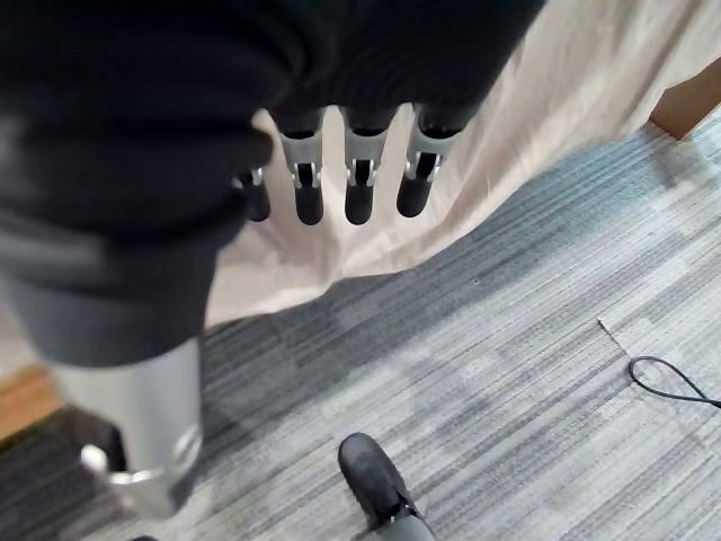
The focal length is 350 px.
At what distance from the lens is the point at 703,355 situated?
2.020 ft

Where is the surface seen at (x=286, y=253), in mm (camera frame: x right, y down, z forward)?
(-42, -24, 224)

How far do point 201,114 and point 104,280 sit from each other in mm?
28

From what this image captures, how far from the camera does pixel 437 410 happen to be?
0.561m

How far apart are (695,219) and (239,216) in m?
0.984

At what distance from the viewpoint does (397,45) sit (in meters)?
0.063

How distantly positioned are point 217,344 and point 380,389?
277 millimetres

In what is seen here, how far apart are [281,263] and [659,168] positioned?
92.7 centimetres

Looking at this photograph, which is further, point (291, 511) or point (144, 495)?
point (291, 511)

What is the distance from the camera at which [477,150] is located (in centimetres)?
24.1

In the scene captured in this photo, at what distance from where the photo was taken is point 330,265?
0.770 feet

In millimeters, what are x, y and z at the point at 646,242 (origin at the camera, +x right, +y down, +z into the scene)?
(576, -94, 693)

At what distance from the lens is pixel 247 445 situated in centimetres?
53.3

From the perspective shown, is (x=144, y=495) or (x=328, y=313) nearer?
(x=144, y=495)

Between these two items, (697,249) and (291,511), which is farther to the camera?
(697,249)

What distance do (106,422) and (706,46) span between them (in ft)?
1.597

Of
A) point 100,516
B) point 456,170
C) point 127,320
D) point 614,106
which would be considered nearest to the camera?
point 127,320

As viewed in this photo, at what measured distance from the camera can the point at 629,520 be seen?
52.6cm

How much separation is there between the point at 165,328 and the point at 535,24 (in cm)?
25.9

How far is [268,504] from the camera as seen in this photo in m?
0.507

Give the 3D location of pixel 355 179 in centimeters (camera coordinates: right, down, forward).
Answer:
(0.1, -5.2, 16.4)

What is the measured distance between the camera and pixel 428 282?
641 millimetres

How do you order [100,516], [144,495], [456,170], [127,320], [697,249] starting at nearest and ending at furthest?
[127,320]
[144,495]
[456,170]
[100,516]
[697,249]
